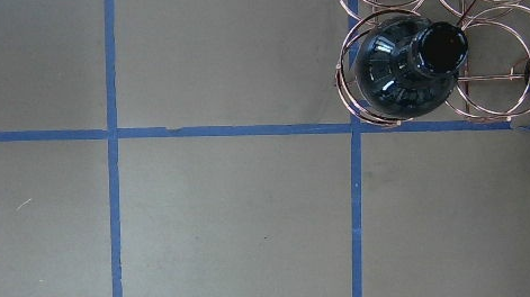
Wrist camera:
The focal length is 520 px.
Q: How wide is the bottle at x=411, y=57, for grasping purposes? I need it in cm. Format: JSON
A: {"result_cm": 7.0}
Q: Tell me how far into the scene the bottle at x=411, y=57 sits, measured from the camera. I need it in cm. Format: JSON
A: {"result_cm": 27.7}
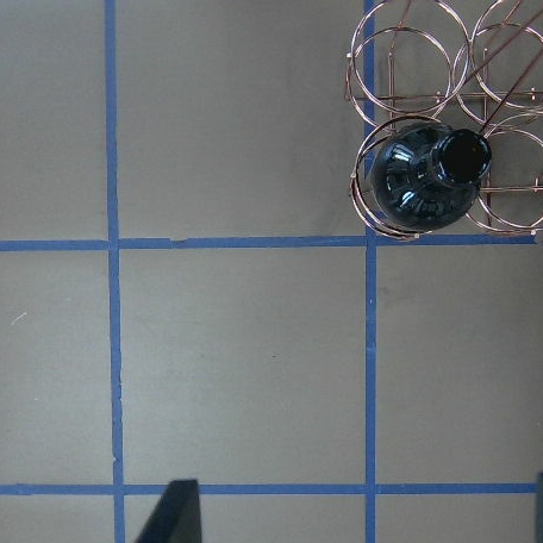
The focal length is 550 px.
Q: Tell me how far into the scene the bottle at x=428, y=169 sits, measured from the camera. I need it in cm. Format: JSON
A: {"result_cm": 29.3}
